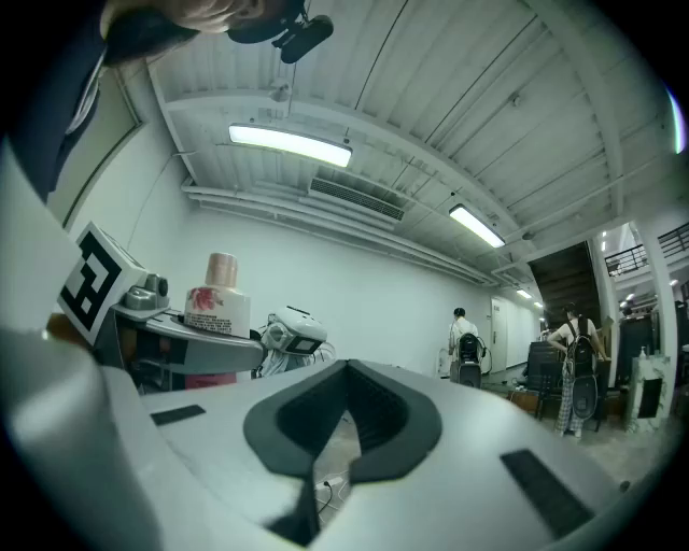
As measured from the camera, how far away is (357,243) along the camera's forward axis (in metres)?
2.753

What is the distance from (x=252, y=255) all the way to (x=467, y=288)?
182.08 inches

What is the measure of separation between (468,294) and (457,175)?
3.139m

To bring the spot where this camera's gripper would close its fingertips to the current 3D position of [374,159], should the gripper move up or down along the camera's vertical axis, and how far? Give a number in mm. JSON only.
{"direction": "up", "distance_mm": 1418}

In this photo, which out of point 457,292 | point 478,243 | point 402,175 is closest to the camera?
point 402,175

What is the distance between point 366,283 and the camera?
2.688 metres

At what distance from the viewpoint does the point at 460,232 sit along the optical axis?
2.453 meters

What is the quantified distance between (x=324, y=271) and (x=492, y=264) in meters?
3.850

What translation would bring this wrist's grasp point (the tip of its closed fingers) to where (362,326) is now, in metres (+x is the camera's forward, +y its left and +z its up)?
(2.380, -0.252, -0.697)

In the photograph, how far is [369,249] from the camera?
2.770m

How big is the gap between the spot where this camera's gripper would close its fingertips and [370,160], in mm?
2097

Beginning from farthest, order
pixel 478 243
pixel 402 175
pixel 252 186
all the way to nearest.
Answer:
1. pixel 478 243
2. pixel 252 186
3. pixel 402 175

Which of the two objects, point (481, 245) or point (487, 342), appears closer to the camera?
point (481, 245)

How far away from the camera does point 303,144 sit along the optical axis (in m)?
1.239

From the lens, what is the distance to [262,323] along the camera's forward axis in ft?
6.961

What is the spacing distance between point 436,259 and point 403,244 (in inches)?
30.64

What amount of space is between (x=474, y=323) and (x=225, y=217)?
223.09 inches

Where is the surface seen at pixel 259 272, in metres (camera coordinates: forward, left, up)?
(2.275, 1.303, 0.093)

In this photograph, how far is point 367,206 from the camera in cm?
204.7

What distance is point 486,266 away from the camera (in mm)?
3227

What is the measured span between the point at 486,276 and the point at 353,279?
3.092 metres

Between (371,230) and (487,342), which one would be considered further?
(487,342)

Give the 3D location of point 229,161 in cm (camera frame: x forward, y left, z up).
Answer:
(164.2, 158.9, 159.5)

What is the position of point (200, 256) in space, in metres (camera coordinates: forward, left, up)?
(2.054, 2.311, 0.354)

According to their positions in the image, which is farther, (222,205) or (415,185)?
(222,205)

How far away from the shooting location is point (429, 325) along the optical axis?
2.848 meters

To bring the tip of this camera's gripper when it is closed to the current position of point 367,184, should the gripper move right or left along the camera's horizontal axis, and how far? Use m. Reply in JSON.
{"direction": "right", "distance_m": 0.285}
